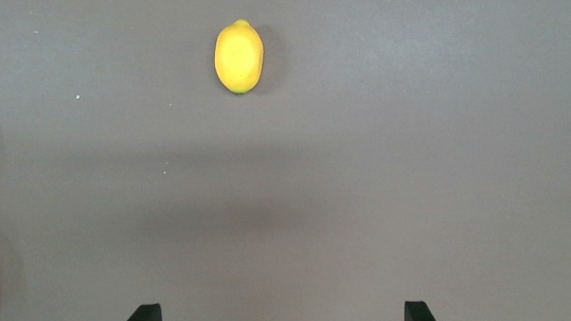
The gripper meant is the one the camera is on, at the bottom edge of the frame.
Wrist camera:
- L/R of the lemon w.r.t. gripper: left
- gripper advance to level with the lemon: 35 centimetres
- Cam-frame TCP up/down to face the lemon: up
